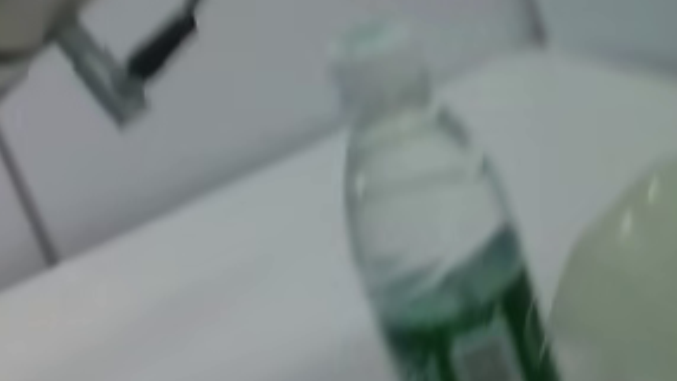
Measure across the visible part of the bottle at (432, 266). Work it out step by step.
Actual size ≈ 5.6 cm
Opposite edges: (368, 289), (518, 237)
Apparent size = √((518 - 368)² + (289 - 237)²) = 159 px
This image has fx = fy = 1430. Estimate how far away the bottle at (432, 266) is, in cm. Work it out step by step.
Depth = focal length × actual size / apparent size = 1430 × 5.6 / 159 = 50.4 cm
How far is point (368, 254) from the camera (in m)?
0.509
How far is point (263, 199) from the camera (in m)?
0.893
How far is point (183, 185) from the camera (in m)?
0.929
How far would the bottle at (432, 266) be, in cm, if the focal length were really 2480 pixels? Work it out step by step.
Depth = focal length × actual size / apparent size = 2480 × 5.6 / 159 = 87.3 cm
